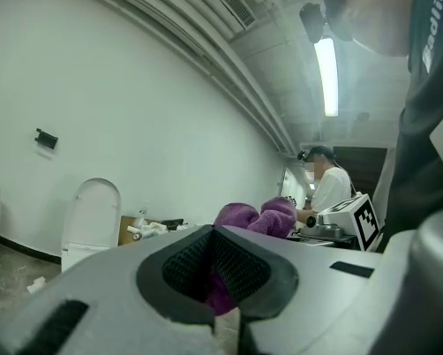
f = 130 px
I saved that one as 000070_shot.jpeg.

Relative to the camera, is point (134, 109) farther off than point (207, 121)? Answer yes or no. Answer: no
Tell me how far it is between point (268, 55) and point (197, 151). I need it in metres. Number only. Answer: 1.559
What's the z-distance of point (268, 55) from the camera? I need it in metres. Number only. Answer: 1.252
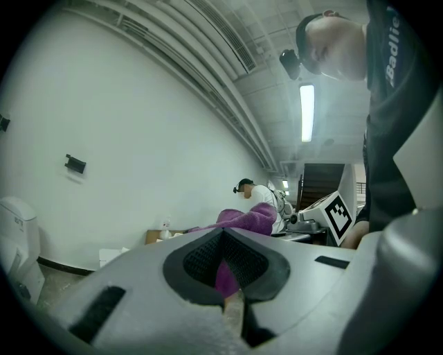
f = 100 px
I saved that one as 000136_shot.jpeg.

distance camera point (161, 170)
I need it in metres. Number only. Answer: 1.018
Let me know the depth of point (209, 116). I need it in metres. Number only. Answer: 1.500
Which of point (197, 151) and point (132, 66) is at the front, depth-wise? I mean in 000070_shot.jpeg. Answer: point (132, 66)
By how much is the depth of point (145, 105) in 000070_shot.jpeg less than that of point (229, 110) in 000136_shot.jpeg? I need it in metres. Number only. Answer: 0.646
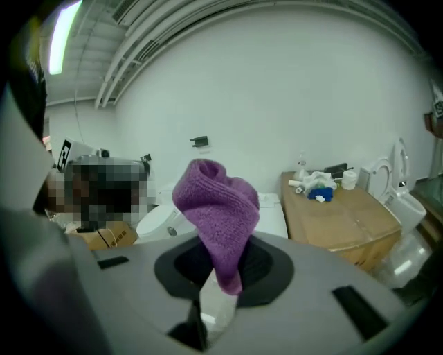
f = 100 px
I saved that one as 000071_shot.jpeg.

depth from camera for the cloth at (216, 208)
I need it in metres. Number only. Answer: 0.076
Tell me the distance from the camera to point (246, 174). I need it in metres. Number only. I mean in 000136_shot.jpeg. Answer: 2.467
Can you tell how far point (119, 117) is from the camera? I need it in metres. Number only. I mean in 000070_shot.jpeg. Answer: 0.881
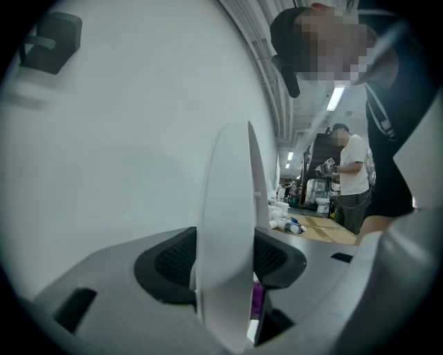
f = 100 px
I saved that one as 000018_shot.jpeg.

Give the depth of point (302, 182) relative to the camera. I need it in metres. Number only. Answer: 3.787
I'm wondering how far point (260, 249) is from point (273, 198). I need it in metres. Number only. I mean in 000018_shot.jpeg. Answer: 1.309
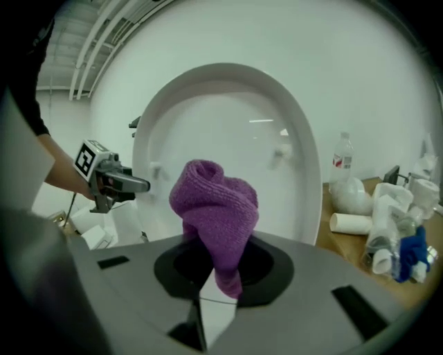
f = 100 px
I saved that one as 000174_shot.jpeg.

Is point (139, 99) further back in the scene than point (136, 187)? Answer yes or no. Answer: yes
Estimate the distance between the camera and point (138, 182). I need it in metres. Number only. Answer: 0.179
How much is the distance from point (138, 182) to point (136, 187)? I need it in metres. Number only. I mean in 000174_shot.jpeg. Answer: 0.010
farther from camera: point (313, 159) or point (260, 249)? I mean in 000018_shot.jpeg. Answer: point (313, 159)
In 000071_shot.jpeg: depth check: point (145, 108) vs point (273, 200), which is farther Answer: point (145, 108)
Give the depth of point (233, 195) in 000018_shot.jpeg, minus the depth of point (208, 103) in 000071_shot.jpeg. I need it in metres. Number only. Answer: -0.821
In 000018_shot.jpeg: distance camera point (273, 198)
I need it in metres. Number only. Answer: 1.220
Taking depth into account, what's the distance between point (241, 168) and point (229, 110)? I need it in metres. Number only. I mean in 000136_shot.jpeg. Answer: 1.195
